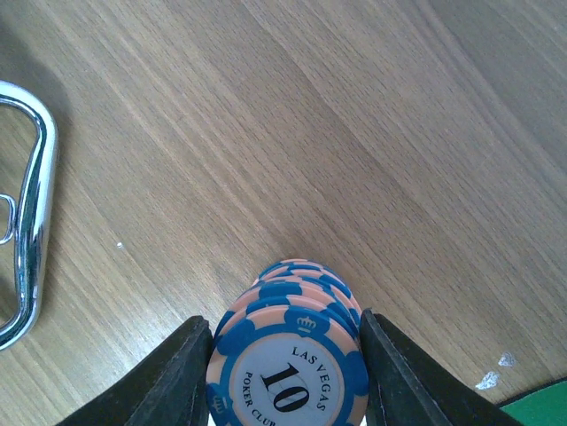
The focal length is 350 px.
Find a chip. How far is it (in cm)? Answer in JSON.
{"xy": [286, 367], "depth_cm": 8.4}
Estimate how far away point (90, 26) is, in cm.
14.6
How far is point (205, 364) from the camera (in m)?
0.089
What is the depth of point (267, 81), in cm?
14.1
